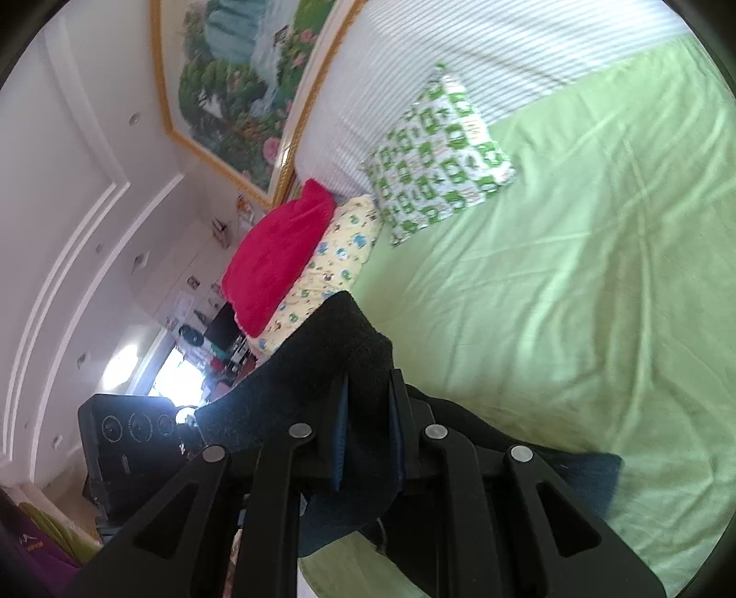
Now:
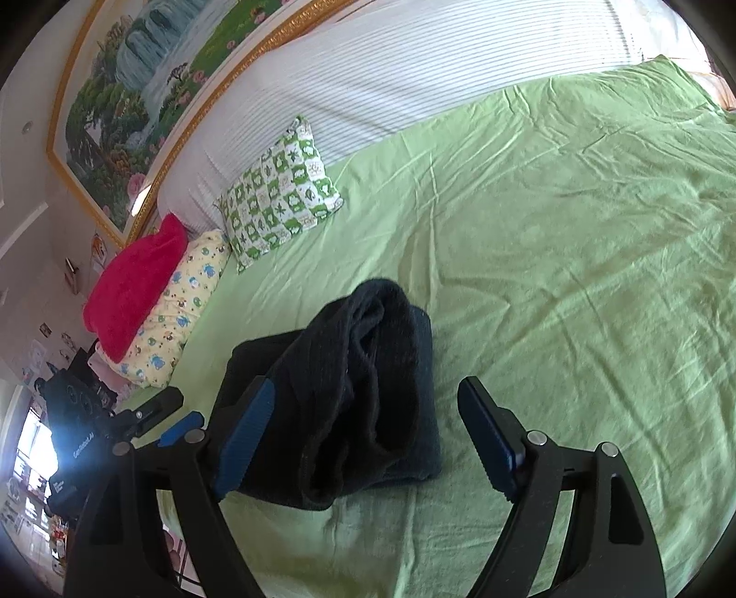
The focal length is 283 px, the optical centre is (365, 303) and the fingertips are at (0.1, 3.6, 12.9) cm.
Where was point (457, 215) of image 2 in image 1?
[680, 245]
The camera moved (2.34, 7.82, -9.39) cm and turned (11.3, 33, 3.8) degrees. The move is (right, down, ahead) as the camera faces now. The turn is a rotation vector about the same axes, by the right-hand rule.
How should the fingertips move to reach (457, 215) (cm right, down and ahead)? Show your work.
Same point in image 1: (680, 245)
Lens distortion: too large to triangulate
Depth by eye: about 29.8 cm
Right of the camera: about 10.4 cm
Down from the camera: about -10.0 cm
Offset = (right, down, depth) - fingertips = (10.4, -10.0, 29.8) - (0.1, 3.6, 12.9) = (10.3, -13.6, 16.9) cm
Would the fingertips close on that exact spot? no
